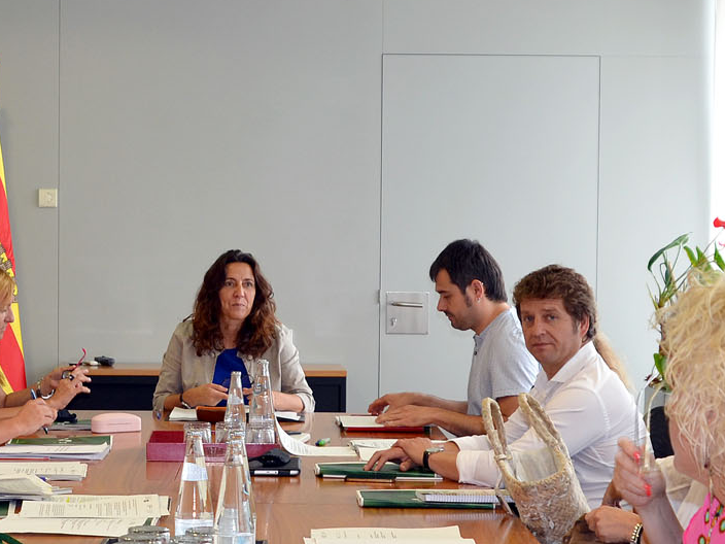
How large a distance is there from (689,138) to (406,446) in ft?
12.4

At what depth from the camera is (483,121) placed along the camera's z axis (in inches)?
277

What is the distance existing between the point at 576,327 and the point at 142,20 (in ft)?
11.5

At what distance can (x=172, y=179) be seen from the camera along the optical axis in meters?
6.88

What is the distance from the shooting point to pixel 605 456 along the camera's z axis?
12.5 feet

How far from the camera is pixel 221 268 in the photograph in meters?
5.50

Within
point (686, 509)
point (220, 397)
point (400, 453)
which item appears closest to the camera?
point (686, 509)

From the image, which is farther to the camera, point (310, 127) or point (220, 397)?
point (310, 127)

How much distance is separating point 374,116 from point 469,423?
8.10 feet

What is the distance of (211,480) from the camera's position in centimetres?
334

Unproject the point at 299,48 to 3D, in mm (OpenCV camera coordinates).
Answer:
(-308, -1062, 6932)

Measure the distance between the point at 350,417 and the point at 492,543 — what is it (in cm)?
219

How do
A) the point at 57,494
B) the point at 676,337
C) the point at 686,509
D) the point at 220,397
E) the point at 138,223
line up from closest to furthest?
1. the point at 676,337
2. the point at 686,509
3. the point at 57,494
4. the point at 220,397
5. the point at 138,223

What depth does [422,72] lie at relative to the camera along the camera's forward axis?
275 inches

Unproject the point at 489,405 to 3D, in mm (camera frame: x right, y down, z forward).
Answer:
(268, 286, 3123)

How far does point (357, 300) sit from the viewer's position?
23.0 feet

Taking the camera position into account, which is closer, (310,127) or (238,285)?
(238,285)

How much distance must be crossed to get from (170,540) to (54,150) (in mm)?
4748

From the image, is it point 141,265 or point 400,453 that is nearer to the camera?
point 400,453

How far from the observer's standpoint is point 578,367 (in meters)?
3.88

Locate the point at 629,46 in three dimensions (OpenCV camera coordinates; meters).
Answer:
(1.24, -1.05, 7.09)

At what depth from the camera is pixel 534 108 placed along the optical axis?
7056 millimetres

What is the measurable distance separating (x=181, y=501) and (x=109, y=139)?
4572mm
